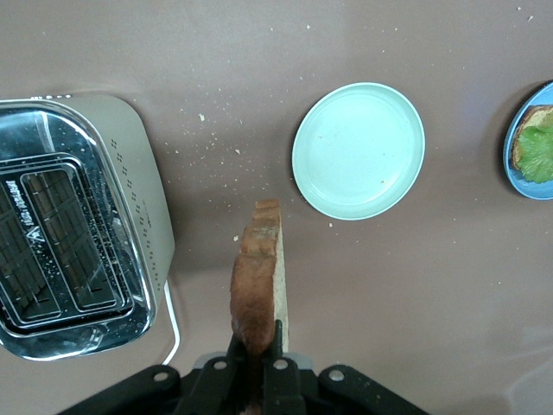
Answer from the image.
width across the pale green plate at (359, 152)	19.8cm
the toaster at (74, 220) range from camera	33.7cm
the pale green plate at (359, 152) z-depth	49.5cm
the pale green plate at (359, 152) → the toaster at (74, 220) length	37.4cm
